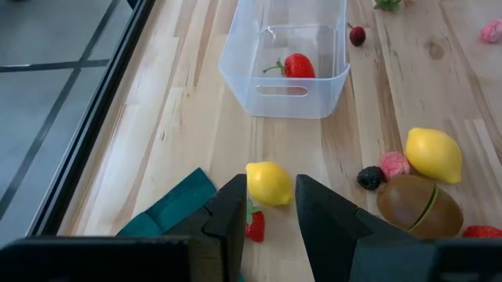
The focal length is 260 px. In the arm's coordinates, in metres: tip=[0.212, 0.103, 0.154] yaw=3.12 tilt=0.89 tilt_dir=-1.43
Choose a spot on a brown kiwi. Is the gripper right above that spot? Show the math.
Brown kiwi: pixel (415, 205)
Spot straight below the gripper: (297, 246)
Offset right in the image ≈ 0.106 m
Offset up in the image ≈ 0.023 m
Image right, in the arm's axes = (cos(yaw), sin(yaw)) = (cos(3.12), sin(3.12)) = (-1.000, 0.022)
Image up, in the arm's axes = (-sin(yaw), cos(yaw)) = (-0.022, -1.000)
Move = offset right * image right + offset up * image up = 0.106 * (-1.000, 0.022) + 0.023 * (-0.022, -1.000) = (-0.107, -0.021) m
New position = tip + move = (0.212, 0.103) + (-0.107, -0.021) = (0.105, 0.082) m
Distance to move = sqrt((-0.107)^2 + (-0.021)^2) = 0.109 m
Lined up (within 0.02 m)? 0.109 >= 0.02, so no
